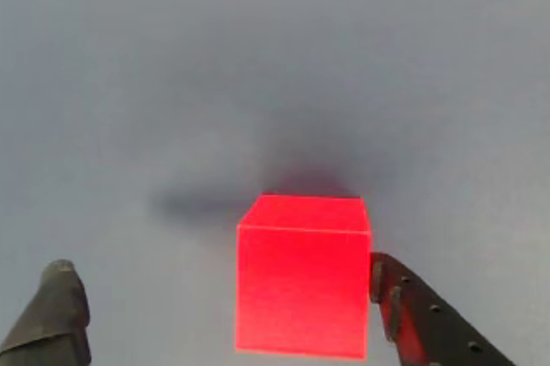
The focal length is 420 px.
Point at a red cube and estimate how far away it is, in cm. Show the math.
Pixel: (302, 280)
Opposite edges: (237, 275), (370, 278)
Size in the image = √((370 - 237)² + (278 - 275)²) = 133 px
Actual size ≈ 3.6 cm
Distance = focal length · actual size / size in the image = 420 · 3.6 / 133 = 11.4 cm
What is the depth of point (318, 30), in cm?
14.8
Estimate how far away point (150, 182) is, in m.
0.15
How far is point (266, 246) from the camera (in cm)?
11.5
